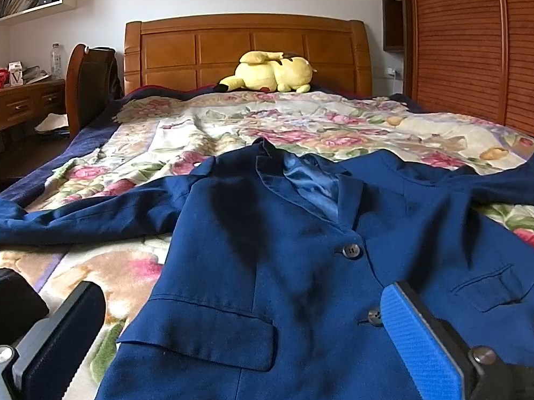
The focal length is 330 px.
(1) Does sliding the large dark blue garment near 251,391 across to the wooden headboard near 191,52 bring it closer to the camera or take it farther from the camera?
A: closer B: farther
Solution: B
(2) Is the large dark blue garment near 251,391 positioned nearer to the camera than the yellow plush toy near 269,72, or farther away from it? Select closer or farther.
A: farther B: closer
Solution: B
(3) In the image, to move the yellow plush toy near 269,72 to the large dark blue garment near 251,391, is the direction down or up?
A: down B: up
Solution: A
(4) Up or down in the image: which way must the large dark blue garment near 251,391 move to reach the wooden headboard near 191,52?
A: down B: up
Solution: B
